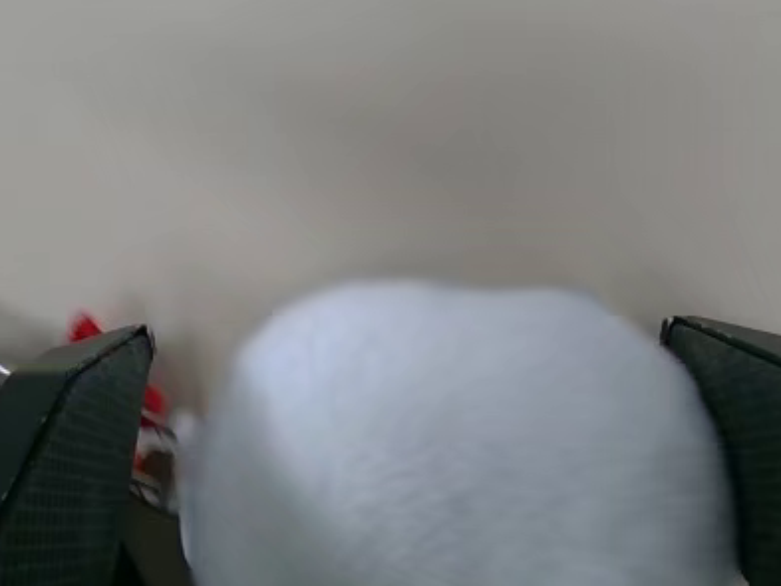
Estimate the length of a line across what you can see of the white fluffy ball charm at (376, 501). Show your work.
True span ~ 6.1 cm
Opposite edges: (179, 480), (732, 540)
Span in pixels = sqrt((732 - 179)**2 + (540 - 480)**2) = 556 px
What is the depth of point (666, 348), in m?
0.098
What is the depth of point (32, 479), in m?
0.065
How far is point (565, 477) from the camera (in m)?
0.078
